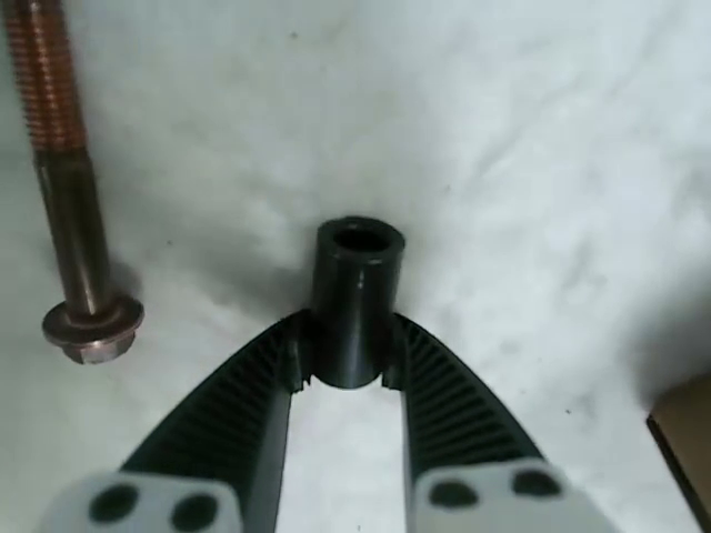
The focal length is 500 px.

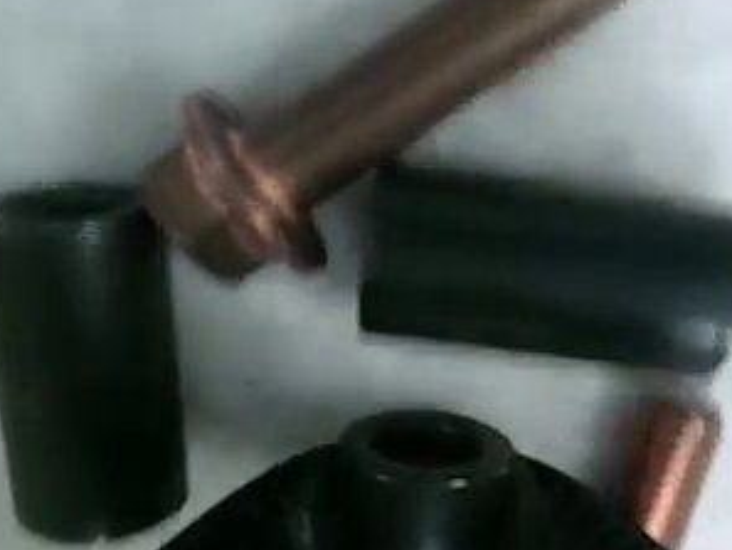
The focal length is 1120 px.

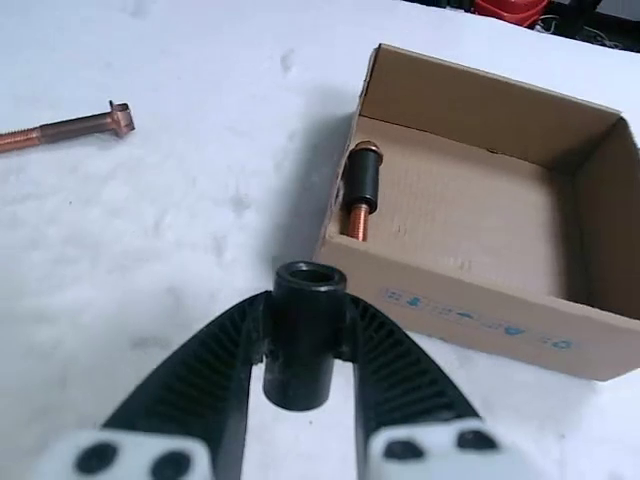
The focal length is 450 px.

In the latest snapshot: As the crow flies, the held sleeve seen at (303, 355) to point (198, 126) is 16.9 cm.
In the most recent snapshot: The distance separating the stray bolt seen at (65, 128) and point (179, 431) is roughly 19.2 cm.
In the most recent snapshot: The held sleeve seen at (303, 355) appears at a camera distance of 12.0 cm.
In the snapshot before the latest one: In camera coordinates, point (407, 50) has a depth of 10.7 cm.
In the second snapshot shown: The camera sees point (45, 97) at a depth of 12.6 cm.
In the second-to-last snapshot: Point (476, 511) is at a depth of 10.9 cm.
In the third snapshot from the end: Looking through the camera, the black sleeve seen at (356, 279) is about 10.7 cm away.
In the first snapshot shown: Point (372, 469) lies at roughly 16.6 cm from the camera.
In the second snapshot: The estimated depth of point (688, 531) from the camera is 13.2 cm.
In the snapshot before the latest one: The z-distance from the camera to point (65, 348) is 11.3 cm.
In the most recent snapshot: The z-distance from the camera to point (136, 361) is 17.6 cm.
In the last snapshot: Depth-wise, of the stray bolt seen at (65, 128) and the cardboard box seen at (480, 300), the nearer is the cardboard box.
